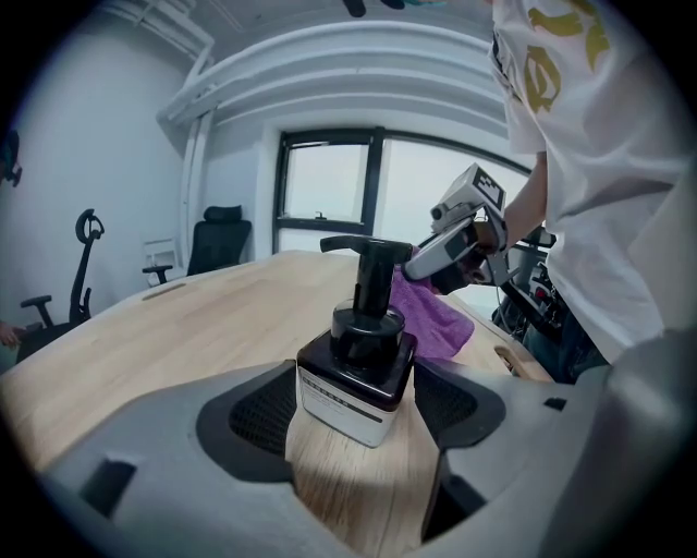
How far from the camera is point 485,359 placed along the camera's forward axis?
18.4 centimetres

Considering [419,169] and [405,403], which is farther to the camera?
[419,169]

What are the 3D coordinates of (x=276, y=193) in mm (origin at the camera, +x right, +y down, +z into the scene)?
(-731, -799, 1358)

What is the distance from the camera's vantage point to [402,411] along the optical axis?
0.119 m

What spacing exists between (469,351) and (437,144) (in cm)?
165.7

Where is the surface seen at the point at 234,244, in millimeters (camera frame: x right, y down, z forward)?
(-928, -265, 1104)

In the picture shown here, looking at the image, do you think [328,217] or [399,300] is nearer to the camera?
[399,300]

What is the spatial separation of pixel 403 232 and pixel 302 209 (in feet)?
3.126

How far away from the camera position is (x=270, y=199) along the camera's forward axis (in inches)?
52.02

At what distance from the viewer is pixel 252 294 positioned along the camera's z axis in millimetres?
299

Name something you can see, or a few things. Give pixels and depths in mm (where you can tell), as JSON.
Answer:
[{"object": "window", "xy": [327, 197]}, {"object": "cloth", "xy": [436, 322], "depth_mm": 164}, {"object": "dispenser", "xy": [361, 371]}]

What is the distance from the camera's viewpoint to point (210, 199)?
122.3cm

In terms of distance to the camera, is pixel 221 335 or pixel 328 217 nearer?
pixel 221 335

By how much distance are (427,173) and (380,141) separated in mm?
478

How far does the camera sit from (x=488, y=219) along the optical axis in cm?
16.2

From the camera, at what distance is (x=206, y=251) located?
3.338ft

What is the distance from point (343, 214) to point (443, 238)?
1.369 m

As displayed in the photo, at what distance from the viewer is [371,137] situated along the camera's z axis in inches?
44.65
